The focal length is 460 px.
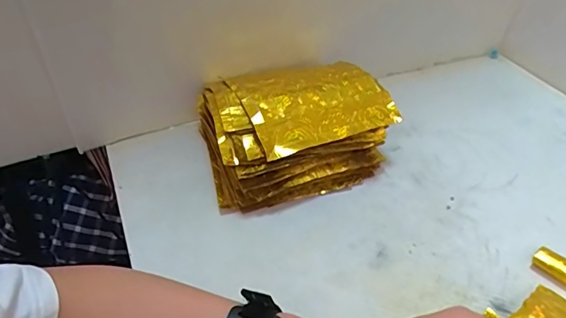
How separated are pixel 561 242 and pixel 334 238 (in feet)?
0.692

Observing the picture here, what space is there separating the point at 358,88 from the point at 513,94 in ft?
0.853

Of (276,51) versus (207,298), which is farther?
(276,51)

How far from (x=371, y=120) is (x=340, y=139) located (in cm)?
4.2

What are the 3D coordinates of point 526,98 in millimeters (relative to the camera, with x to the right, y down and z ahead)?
(315, -79, 597)

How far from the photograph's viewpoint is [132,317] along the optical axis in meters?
0.315

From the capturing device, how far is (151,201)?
461 millimetres

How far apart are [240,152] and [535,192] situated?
1.011 feet

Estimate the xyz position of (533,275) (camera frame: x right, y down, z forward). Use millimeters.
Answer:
(216, 101, 396)

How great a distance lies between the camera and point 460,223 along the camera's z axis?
44.2 cm

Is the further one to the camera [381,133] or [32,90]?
[381,133]

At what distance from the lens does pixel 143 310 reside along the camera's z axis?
1.037 feet

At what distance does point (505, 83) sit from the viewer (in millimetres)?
623

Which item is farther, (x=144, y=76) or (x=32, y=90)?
(x=144, y=76)

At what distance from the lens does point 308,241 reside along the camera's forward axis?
0.429 meters

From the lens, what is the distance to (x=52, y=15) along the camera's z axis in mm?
269

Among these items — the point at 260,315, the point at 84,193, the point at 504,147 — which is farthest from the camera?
the point at 84,193

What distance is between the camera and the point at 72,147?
50.1cm

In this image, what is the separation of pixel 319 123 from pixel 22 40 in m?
0.255

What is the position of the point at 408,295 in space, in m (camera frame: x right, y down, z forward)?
(0.105, 0.114, 0.385)

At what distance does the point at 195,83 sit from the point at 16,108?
200 millimetres

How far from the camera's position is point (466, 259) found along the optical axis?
16.18 inches

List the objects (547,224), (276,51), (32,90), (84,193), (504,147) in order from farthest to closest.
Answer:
(84,193) → (276,51) → (504,147) → (547,224) → (32,90)
